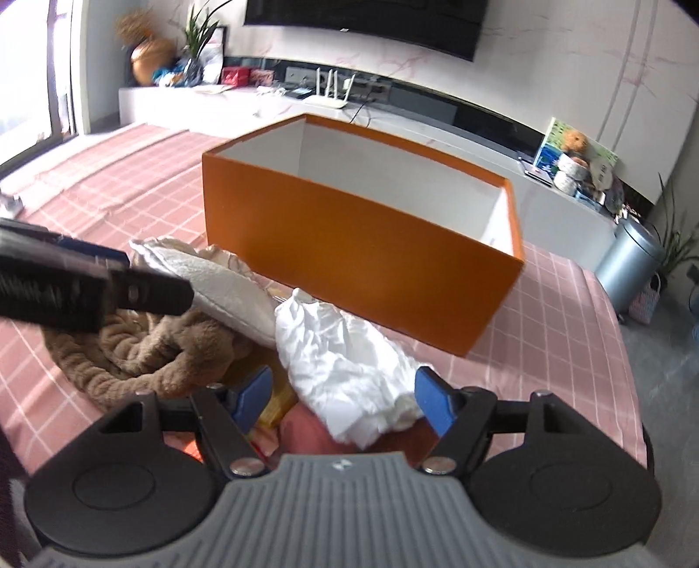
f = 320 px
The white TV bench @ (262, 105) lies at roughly 1.39 meters from the camera.
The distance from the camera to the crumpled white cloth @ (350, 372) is 0.18 meters.
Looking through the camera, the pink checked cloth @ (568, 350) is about 0.33 meters away.
